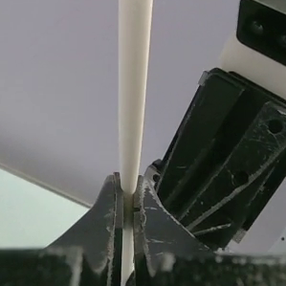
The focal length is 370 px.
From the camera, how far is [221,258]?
0.115 ft

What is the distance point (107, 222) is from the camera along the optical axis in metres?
0.10

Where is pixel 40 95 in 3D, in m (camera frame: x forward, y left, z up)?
(0.890, 0.246, 0.115)

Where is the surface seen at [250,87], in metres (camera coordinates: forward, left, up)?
(0.220, -0.063, 0.032)

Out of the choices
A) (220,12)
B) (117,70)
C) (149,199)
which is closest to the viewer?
(149,199)

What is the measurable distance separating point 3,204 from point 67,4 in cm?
46.2

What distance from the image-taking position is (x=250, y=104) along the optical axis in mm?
220

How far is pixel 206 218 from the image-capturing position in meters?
0.24

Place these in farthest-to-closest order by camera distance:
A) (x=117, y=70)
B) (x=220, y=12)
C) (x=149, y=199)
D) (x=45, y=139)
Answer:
(x=45, y=139) > (x=117, y=70) > (x=220, y=12) > (x=149, y=199)

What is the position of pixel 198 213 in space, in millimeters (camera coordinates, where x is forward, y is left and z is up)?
(230, -34, -43)

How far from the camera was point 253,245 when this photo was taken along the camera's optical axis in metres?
0.95

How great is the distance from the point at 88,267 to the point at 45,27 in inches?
33.25

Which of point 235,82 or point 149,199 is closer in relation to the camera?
point 149,199

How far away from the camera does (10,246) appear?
74.9 cm

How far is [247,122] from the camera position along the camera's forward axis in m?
0.22

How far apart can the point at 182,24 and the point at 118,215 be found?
703 millimetres

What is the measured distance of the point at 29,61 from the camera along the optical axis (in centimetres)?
85.9

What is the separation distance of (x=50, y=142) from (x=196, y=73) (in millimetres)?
404

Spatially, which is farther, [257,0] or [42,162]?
[42,162]

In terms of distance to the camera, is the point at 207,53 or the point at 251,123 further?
the point at 207,53

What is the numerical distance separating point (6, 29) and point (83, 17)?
0.19 metres

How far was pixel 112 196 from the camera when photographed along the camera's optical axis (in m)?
0.12

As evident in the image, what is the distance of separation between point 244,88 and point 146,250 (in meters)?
0.16
